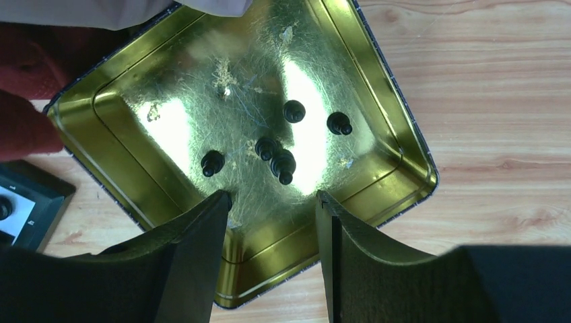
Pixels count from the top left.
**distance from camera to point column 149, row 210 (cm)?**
I'd say 18.8 cm.

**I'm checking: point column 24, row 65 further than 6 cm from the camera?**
Yes

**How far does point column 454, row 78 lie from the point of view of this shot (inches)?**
Its depth is about 8.4 in.

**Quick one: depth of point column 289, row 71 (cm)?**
Approximately 20.0 cm.

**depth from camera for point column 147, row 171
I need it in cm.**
21.3 cm from the camera.

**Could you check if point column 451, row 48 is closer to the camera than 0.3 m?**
Yes

